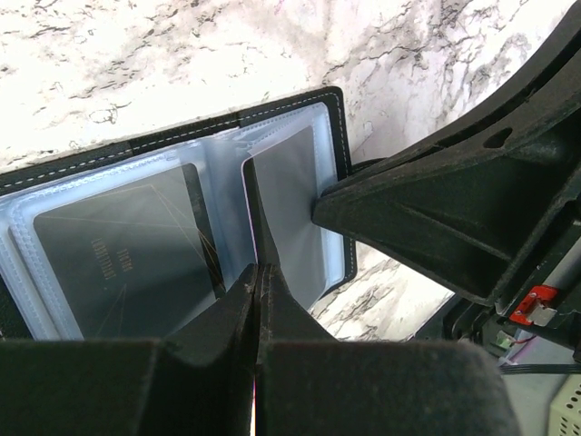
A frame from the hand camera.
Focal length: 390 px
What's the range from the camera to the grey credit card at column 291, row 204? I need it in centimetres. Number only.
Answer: 17.0
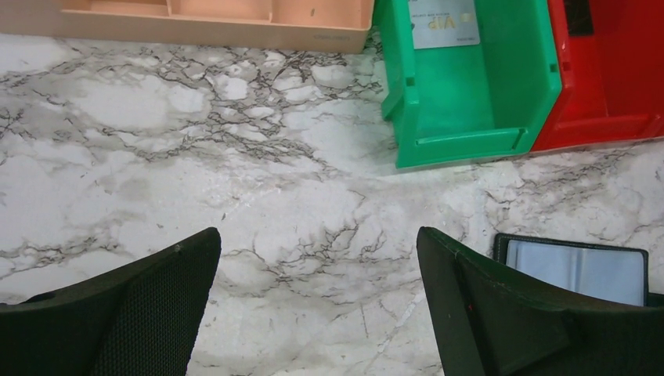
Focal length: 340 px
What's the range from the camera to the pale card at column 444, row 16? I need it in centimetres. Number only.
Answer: 32.7
